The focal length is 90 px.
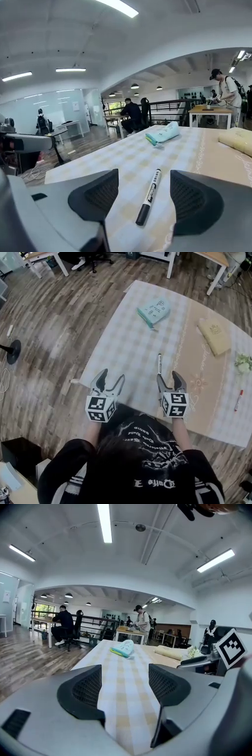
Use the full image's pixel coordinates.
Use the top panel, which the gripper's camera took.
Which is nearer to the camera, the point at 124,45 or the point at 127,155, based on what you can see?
the point at 127,155

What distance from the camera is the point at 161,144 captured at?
0.36 m

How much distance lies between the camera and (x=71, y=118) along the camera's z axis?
4.66 meters

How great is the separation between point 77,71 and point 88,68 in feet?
2.18

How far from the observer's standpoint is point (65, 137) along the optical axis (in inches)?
168.29

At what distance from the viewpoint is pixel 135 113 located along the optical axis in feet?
8.25

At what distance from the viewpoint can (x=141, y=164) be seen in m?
0.29

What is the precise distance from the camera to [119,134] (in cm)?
372.9

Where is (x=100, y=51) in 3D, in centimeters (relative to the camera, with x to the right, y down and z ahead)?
(-133.9, -354.5, 355.9)

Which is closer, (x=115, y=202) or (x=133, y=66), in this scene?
(x=115, y=202)

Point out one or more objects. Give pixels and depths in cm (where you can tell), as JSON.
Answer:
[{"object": "cream rolled pouch", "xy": [245, 144]}, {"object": "mint-green pencil pouch", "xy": [164, 133], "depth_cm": 42.0}, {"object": "black-and-white marker pen", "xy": [148, 196], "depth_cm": 15.8}]

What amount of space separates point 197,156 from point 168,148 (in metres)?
0.12

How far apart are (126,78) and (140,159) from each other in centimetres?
398.4

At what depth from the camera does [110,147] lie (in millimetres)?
481

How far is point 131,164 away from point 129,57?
4.08m

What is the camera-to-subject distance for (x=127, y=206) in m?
0.15

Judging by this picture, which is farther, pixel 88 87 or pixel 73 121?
pixel 88 87

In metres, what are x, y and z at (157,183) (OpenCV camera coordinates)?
(0.073, 0.143, 0.188)
